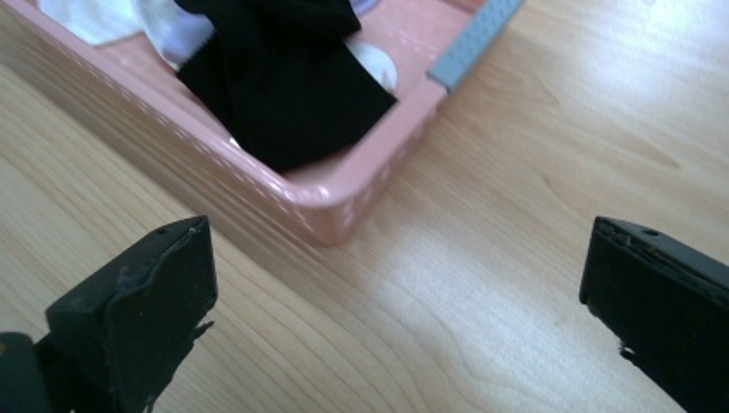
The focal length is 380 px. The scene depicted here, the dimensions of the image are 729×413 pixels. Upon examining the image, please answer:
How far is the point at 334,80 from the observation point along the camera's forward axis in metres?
0.210

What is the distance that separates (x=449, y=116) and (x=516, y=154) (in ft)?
0.147

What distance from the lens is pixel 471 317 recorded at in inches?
7.15

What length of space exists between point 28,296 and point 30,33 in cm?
19.4

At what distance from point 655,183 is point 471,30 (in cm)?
14.7

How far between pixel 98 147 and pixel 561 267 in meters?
0.272

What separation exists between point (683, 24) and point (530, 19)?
0.098 metres

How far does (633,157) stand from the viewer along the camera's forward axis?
211 millimetres

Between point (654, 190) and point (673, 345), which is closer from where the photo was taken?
point (673, 345)

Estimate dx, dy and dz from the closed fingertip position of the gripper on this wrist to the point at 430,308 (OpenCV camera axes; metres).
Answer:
(0.024, 0.044, 0.072)

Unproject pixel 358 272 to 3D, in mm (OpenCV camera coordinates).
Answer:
(-3, 34, 192)

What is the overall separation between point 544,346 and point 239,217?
167 millimetres

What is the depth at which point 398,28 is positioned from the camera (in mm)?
249

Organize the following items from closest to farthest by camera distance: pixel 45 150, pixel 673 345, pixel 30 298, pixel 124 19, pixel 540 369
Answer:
1. pixel 673 345
2. pixel 540 369
3. pixel 30 298
4. pixel 45 150
5. pixel 124 19

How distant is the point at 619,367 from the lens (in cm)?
17.1

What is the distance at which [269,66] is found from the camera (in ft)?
0.671

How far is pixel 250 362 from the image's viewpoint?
178 millimetres

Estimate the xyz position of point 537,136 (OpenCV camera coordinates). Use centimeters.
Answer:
(10.1, -4.0, 21.8)

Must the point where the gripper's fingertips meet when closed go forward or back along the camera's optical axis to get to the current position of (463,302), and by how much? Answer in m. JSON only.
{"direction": "forward", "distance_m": 0.072}

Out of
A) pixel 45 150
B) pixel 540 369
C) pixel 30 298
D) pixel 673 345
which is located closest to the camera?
pixel 673 345

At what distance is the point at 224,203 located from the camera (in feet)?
0.683

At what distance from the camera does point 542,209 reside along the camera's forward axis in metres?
0.201

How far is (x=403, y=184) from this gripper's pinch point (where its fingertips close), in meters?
0.099

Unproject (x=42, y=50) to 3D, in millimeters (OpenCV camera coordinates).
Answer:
(-223, -108, 257)

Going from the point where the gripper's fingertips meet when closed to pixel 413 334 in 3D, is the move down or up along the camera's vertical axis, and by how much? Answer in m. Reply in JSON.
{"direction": "down", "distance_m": 0.055}

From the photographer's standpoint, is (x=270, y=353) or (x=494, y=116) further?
(x=494, y=116)

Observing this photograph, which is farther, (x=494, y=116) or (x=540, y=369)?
(x=494, y=116)
